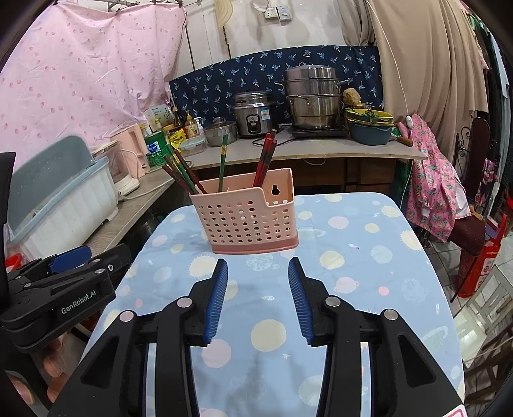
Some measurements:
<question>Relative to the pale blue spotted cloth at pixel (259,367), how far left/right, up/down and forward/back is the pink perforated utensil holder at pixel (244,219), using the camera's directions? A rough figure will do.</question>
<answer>Left by 0.03 meters, up by 0.20 meters, forward by 0.14 meters.</answer>
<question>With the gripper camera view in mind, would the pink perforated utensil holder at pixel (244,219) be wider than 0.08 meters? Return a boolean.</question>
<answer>True</answer>
